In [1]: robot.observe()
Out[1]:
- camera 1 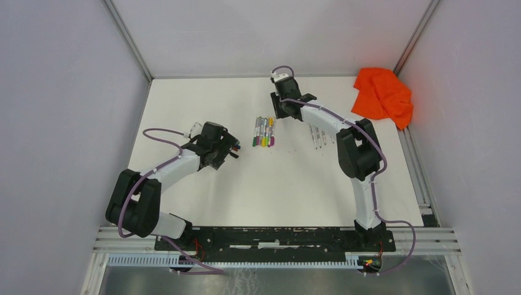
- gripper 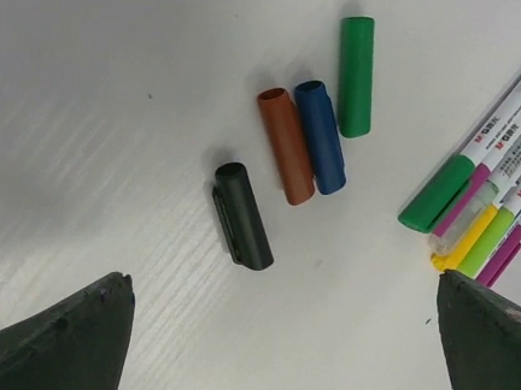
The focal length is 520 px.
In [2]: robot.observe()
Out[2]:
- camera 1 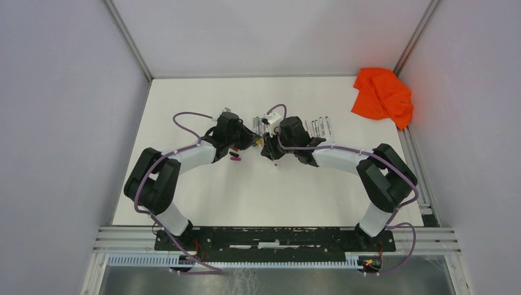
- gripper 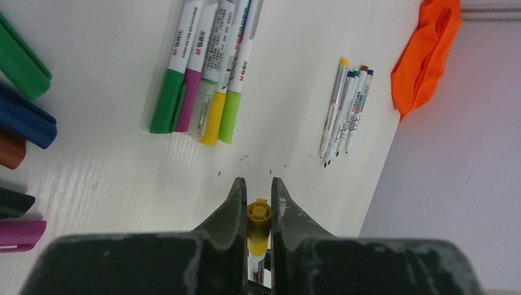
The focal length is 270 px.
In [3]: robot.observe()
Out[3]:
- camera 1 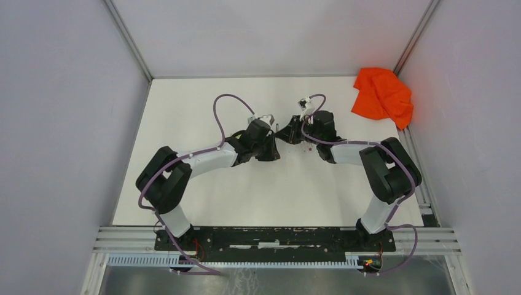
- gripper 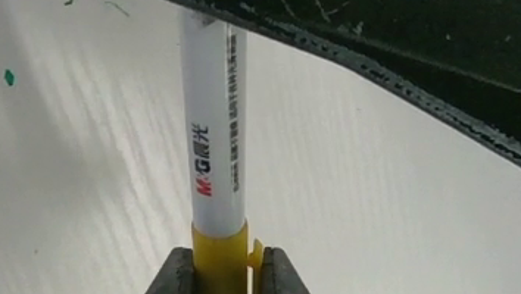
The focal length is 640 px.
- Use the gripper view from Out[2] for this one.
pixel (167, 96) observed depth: 0.162 metres
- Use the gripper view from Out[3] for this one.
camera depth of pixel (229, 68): 0.098 metres
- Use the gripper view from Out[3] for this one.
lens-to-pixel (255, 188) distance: 0.211 metres
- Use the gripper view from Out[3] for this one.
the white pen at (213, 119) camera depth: 0.103 metres
